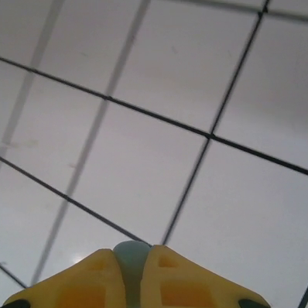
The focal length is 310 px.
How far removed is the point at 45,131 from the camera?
0.975 feet

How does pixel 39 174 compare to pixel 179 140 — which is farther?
pixel 39 174

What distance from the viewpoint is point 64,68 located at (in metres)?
0.296

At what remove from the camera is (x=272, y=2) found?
234mm

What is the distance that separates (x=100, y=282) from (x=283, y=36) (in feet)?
0.730

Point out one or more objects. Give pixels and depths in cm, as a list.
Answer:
- small teal earbud [130, 264]: 8.0 cm

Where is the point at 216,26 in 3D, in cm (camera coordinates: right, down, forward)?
(4.9, -10.2, 24.7)

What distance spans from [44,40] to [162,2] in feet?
0.427

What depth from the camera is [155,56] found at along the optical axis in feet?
0.864

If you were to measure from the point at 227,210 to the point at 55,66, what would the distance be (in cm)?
21.3

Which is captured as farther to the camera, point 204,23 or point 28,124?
point 28,124

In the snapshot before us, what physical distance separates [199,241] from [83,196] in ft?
0.360

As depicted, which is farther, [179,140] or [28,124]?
[28,124]

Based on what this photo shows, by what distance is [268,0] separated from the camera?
0.772ft

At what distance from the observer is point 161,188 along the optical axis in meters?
0.249

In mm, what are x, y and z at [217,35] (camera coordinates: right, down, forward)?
(50, -94, 246)

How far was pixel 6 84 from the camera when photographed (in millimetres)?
323

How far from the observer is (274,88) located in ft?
0.746
